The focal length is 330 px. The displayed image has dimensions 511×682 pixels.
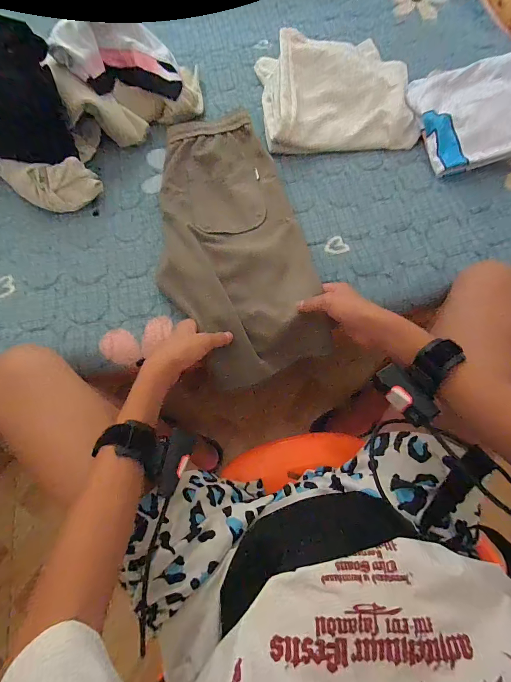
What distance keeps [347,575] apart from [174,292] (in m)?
0.40

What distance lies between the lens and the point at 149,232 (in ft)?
1.86

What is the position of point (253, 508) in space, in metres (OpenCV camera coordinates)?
(-0.003, 0.209, 0.412)

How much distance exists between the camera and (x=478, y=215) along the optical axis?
1.875 ft

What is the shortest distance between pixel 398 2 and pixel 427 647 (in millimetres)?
1237

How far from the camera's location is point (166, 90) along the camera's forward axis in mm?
625

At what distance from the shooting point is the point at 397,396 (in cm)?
35.6

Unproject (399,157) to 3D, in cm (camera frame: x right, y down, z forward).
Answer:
(27.6, -35.1, 62.9)

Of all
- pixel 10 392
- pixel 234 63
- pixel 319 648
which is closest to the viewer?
pixel 319 648

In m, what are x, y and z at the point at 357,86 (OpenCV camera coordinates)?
(0.196, -0.487, 0.630)

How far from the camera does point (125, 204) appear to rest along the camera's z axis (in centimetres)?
59.8

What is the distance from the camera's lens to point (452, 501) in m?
0.38

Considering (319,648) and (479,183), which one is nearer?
(319,648)

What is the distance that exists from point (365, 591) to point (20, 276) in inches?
24.55

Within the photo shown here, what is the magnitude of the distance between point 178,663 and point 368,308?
42.8 cm

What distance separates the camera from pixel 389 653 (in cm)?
24.8

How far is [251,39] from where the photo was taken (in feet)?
2.61

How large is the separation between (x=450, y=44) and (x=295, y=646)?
112.1 cm

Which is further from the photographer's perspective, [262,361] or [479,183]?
[479,183]

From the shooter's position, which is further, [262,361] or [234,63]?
[234,63]

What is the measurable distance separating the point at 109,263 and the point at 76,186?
0.509 feet

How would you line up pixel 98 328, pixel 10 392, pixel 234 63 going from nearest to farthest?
1. pixel 10 392
2. pixel 98 328
3. pixel 234 63

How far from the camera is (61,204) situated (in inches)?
22.64
